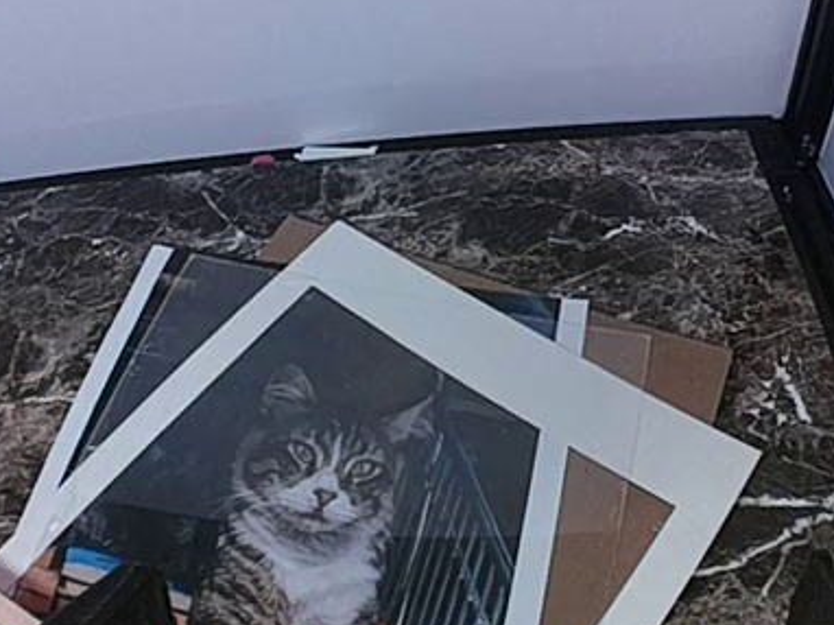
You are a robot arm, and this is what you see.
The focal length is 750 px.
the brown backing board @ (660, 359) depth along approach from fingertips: 27.6 centimetres.
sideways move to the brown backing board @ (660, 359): Right 10.1 centimetres.
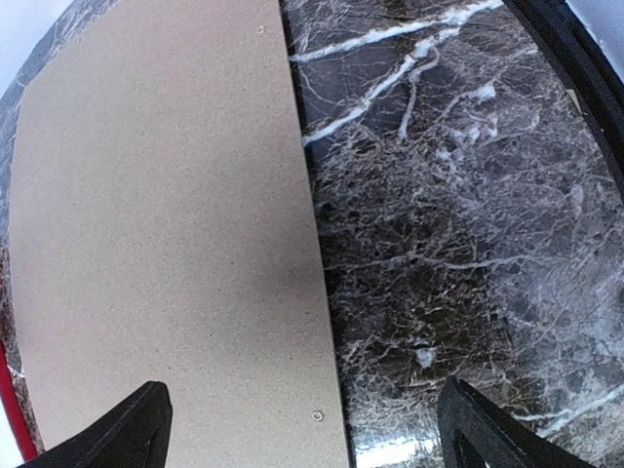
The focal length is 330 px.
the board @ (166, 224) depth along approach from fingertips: 8.3 centimetres.
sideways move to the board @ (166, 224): Left 7.0 centimetres.
